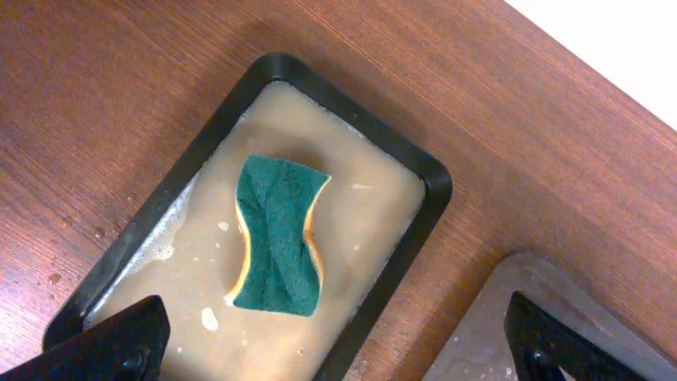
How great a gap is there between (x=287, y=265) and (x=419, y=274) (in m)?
0.124

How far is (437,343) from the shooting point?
0.995 ft

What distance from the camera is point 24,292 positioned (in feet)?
0.833

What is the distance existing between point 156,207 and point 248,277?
8.6cm

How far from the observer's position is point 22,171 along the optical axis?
26.3 centimetres

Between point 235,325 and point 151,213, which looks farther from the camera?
point 235,325

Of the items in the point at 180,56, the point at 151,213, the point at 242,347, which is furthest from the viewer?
the point at 180,56

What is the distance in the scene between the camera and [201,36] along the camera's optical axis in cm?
30.0

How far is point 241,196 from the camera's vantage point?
0.256m

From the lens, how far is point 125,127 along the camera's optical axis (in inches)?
11.01

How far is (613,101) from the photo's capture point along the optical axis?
14.38 inches

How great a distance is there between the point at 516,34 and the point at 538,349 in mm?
366

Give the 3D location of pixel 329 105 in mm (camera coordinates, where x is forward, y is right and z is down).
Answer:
(296, -9, -74)

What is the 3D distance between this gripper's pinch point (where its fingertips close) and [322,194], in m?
0.204

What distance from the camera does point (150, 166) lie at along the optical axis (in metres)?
0.280

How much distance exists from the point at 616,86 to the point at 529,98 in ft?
0.357

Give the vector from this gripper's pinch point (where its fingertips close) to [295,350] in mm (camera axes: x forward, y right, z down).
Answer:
(183, -35, 96)

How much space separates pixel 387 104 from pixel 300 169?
0.114 metres

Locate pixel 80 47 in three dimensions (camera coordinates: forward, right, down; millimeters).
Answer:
(282, -215, -120)

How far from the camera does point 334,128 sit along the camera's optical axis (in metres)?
0.304

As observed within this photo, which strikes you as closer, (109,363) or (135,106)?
(109,363)

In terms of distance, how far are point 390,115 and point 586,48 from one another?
22.0 centimetres

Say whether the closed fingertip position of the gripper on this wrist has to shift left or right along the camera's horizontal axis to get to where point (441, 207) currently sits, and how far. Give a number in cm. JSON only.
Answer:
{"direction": "right", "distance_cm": 8.3}

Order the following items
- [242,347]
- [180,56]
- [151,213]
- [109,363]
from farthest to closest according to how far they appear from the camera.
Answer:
[180,56] → [242,347] → [151,213] → [109,363]

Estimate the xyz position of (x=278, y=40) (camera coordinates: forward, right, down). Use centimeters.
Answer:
(31.1, -5.5, -13.7)

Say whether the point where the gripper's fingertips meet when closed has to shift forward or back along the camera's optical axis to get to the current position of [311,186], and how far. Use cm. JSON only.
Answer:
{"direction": "forward", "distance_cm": 17.1}
